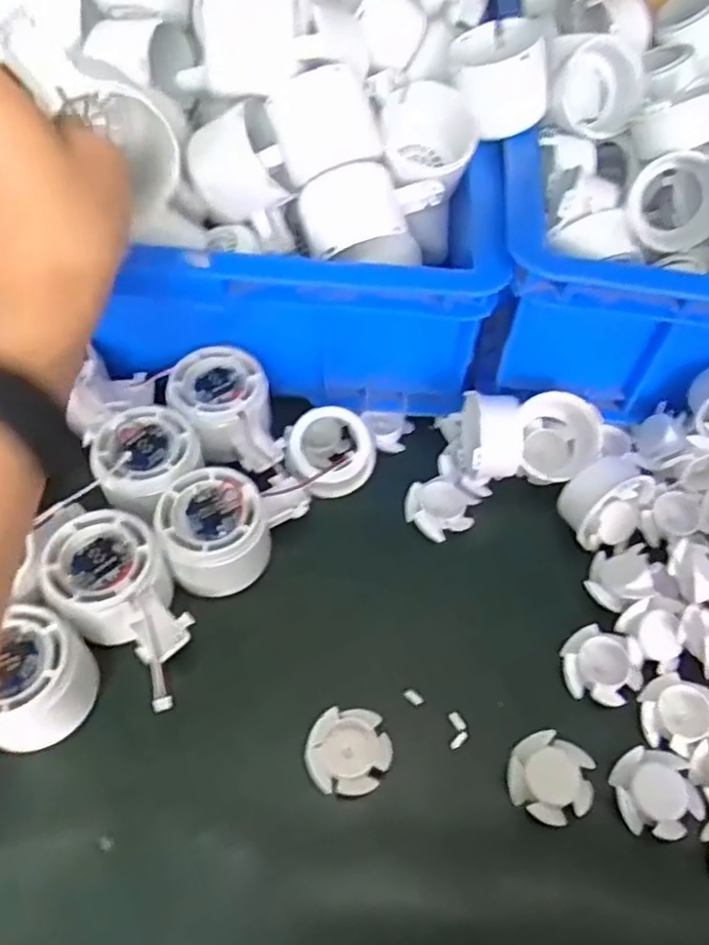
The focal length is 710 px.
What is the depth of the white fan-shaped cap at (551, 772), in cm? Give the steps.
Edges: (550, 729), (551, 826)
Real size ≈ 4.8 cm
Size in the image = sqrt((551 - 550)^2 + (826 - 729)^2) = 97 px
Distance = focal length * real size / size in the image = 710 * 4.8 / 97 = 35.1 cm
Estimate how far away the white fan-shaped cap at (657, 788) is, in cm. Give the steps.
Edges: (614, 795), (701, 795)
Real size ≈ 4.3 cm
Size in the image = 701 - 614 = 87 px
Distance = focal length * real size / size in the image = 710 * 4.3 / 87 = 35.1 cm
